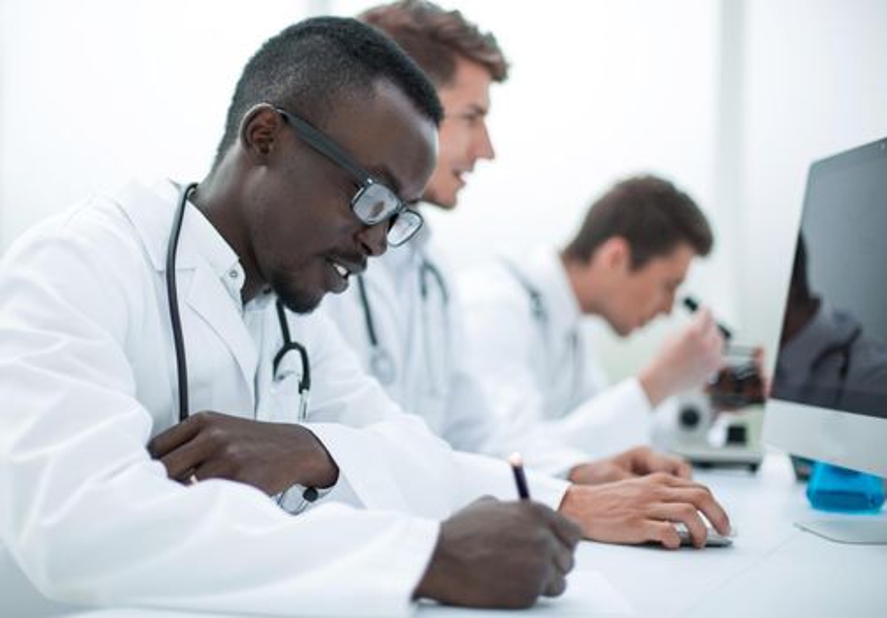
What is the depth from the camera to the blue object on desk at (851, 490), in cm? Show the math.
Opposite edges: (807, 482), (884, 502)
Real span across the view: about 12.8 cm
Span in the image = sqrt((884 - 807)^2 + (502 - 482)^2) = 80 px
Focal length: about 1020 px
Distance from the camera = focal length * real span / span in the image = 1020 * 12.8 / 80 = 163.2 cm
